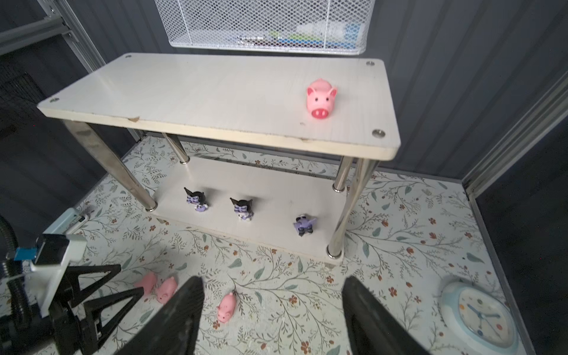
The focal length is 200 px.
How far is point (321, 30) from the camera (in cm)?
35.2
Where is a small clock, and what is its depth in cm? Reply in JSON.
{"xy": [476, 316], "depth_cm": 35.8}
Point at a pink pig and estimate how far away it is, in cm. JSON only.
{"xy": [322, 93], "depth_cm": 21.0}
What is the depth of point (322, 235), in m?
0.435
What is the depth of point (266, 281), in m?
0.447
